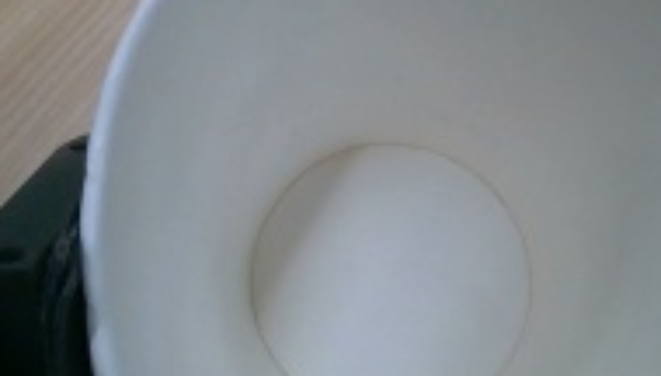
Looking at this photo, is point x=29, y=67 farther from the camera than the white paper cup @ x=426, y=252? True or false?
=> True
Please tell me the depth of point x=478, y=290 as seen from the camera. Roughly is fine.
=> 131 millimeters
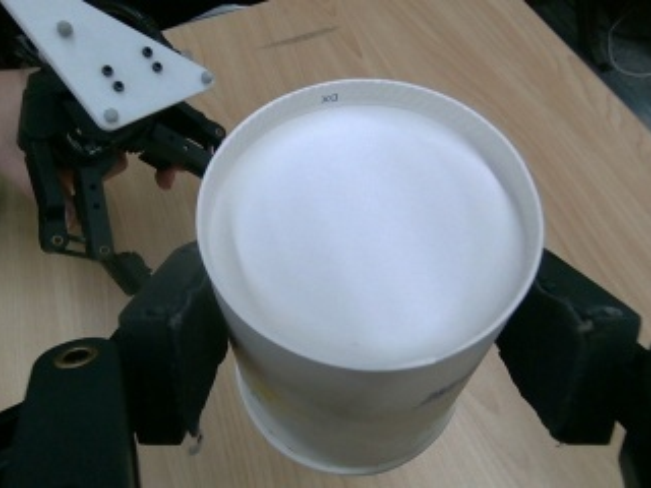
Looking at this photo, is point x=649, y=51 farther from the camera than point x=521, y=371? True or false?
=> True
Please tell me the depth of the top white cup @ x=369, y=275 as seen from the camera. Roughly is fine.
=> 75 millimeters
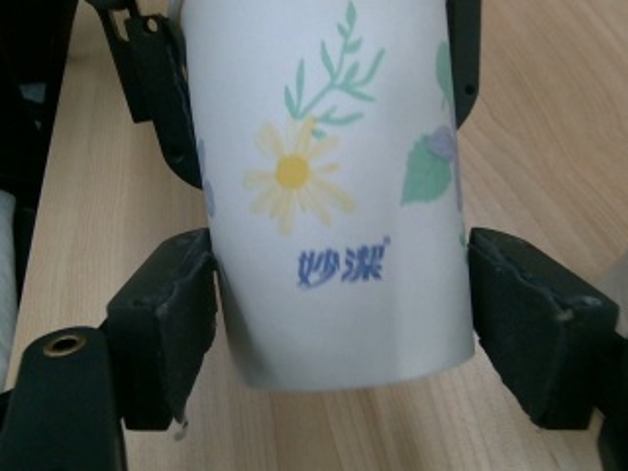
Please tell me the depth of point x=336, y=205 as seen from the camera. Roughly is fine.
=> 67 millimeters
